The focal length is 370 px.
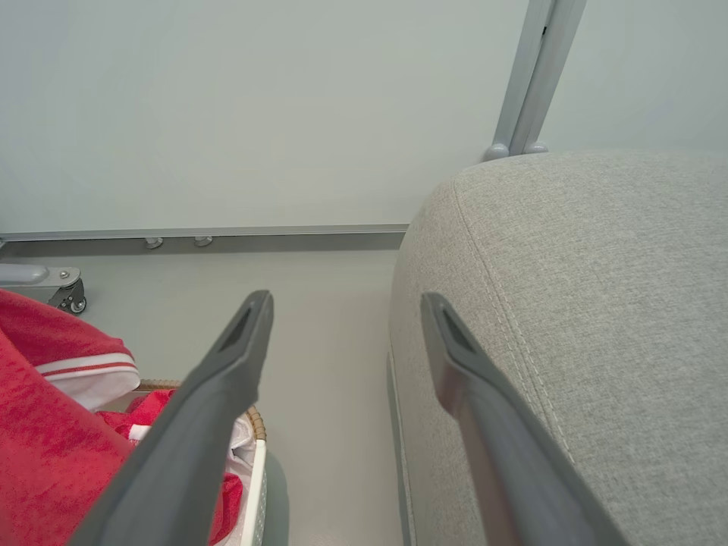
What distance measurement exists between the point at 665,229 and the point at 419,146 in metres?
0.424

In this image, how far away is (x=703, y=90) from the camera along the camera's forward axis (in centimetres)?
59.3

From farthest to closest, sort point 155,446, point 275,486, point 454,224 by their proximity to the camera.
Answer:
point 275,486
point 454,224
point 155,446

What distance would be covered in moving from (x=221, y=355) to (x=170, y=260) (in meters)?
0.762

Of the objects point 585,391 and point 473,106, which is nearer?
point 585,391

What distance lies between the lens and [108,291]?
26.67 inches

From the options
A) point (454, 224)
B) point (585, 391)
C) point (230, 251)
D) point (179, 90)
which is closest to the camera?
point (585, 391)

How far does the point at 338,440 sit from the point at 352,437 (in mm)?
19

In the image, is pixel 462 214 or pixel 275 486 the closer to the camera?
pixel 462 214

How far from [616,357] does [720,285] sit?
8.5 cm

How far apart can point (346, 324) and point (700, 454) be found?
0.511 metres

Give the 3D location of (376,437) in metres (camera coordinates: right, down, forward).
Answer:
(0.017, 0.222, 0.504)

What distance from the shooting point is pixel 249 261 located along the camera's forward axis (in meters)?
0.752

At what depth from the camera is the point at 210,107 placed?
0.550m

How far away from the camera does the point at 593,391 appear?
0.192 meters

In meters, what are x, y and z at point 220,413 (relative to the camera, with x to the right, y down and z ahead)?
(-0.029, 0.028, 0.072)

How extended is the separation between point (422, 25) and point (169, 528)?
0.603 metres

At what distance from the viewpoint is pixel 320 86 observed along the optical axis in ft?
1.801

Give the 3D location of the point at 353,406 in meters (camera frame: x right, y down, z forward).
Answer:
(-0.015, 0.192, 0.534)

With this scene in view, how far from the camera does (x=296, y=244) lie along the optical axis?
0.798m

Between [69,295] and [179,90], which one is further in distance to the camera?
[69,295]

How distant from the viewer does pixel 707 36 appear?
1.768ft

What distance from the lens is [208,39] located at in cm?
48.9
